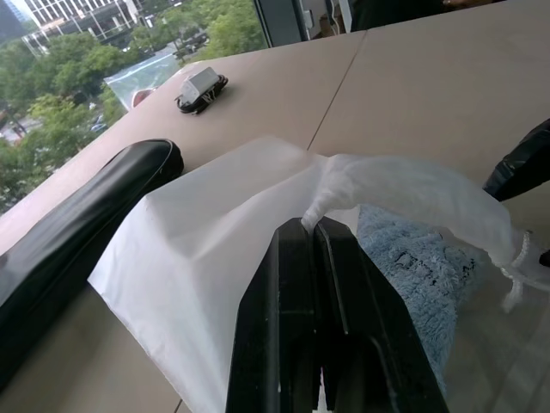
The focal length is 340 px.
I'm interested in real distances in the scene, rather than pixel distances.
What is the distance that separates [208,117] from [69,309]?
0.981 ft

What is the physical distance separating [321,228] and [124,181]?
0.945 ft

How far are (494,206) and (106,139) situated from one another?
58.1 centimetres

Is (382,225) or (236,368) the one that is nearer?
(236,368)

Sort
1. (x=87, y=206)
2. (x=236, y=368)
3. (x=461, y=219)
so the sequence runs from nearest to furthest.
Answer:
(x=236, y=368)
(x=461, y=219)
(x=87, y=206)

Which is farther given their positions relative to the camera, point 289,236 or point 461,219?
point 461,219

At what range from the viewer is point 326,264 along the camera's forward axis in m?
0.07

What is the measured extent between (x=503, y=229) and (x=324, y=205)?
66 millimetres

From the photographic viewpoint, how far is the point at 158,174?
1.120 ft

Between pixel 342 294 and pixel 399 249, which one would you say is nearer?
pixel 342 294

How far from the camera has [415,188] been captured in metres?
0.11

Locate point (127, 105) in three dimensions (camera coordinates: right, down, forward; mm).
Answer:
(-379, -267, 886)

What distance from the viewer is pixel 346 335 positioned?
5.9 cm

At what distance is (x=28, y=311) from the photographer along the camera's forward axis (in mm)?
246

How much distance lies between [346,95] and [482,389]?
316mm

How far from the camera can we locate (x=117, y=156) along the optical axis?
394mm

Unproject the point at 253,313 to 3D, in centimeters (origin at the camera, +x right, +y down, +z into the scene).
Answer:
(-0.4, 2.0, 6.4)

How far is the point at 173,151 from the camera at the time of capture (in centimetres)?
36.7

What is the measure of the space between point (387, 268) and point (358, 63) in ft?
1.21

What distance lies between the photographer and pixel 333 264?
0.07m

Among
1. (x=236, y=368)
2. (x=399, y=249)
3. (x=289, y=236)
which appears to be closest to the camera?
(x=236, y=368)

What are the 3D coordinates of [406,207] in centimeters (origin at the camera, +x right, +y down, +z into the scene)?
(4.1, 0.0, 10.7)

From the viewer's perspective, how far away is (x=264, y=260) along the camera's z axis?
0.256ft
